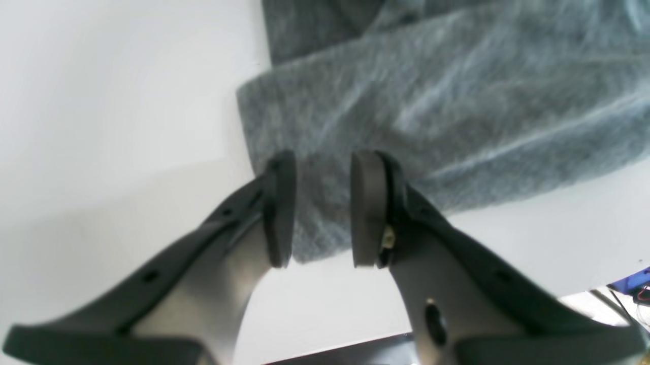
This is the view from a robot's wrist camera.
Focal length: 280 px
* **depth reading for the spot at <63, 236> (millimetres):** 137
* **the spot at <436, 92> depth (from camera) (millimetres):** 110
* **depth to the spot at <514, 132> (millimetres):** 111
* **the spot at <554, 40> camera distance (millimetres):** 109
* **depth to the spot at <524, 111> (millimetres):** 110
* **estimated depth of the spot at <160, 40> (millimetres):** 110
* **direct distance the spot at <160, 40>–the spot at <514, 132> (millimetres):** 148
